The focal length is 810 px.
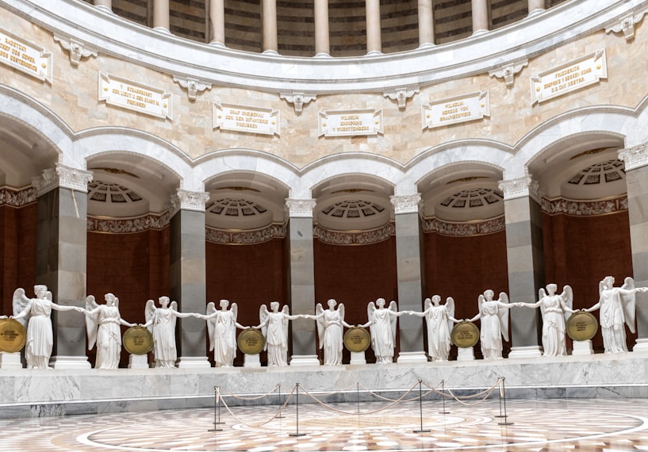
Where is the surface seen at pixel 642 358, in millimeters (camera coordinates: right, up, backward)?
(6096, -2531, -15437)

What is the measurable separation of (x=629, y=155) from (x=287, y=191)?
8.46 metres

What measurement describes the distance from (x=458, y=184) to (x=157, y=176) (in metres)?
8.39

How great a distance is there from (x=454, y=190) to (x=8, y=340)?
12912mm

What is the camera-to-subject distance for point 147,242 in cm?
2253

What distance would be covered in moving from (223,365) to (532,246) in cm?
775

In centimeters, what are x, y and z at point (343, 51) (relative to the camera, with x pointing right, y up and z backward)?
(60, 532, -2451)

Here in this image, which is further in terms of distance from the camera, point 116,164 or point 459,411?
point 116,164

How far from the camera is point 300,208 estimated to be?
20.8 meters

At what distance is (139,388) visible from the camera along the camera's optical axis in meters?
17.0

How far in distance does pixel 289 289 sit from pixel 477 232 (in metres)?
6.71

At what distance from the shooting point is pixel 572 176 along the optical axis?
21.6m

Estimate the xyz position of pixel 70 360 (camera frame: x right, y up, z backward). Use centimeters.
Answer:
(-524, -278, -1688)

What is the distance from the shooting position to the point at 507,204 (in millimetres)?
19596

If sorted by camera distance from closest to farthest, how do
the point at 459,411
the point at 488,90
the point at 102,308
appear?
the point at 459,411, the point at 102,308, the point at 488,90

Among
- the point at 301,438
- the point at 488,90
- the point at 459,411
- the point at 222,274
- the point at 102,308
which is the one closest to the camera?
the point at 301,438

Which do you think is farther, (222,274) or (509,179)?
(222,274)

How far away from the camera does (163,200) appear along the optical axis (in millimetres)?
21674

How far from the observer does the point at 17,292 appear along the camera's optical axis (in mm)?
15682

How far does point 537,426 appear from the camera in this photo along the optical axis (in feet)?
30.5

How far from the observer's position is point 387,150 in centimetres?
2109

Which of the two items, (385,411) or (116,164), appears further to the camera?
(116,164)

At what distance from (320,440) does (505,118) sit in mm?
13310
